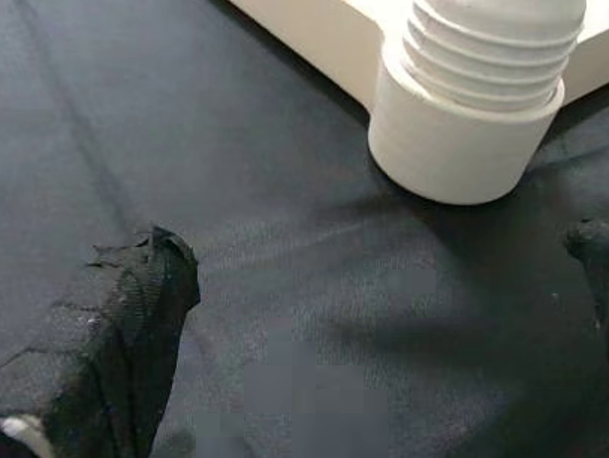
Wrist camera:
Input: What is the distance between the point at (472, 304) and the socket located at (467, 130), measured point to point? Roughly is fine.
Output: 5 centimeters.
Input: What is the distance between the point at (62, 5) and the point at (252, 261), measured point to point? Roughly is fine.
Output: 16 centimeters.
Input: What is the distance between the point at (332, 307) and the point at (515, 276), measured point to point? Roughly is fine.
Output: 5 centimeters.
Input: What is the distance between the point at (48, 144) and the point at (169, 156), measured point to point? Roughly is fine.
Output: 4 centimeters.
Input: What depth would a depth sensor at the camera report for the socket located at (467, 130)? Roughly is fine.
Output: 16 centimeters.
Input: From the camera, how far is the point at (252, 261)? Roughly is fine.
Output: 16 centimeters.
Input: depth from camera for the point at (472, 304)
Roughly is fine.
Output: 15 centimeters.
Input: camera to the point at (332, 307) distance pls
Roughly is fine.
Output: 15 centimeters.
